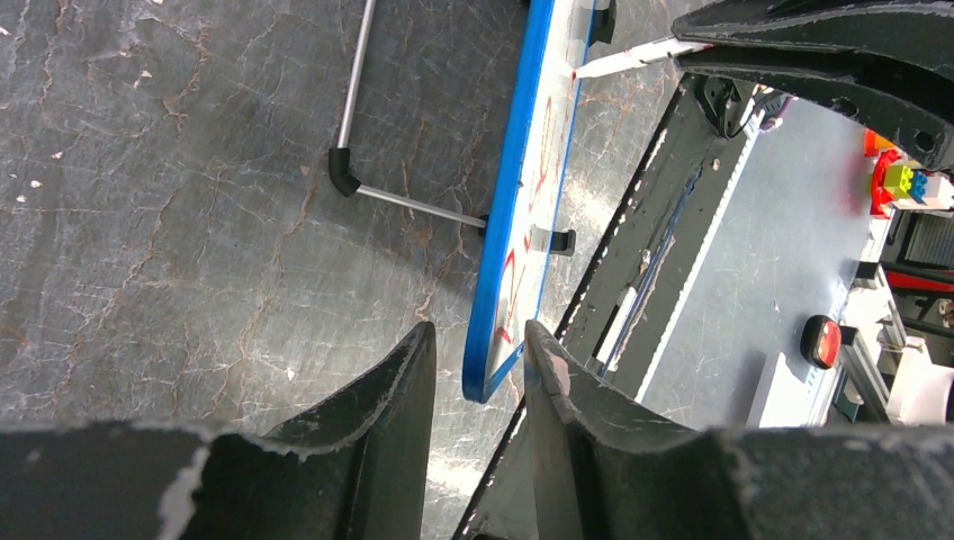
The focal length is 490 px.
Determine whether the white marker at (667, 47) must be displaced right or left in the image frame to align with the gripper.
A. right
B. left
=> B.
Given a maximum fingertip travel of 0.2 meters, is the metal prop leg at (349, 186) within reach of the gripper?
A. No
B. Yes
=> B.
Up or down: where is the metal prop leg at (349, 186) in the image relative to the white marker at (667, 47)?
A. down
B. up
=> A.
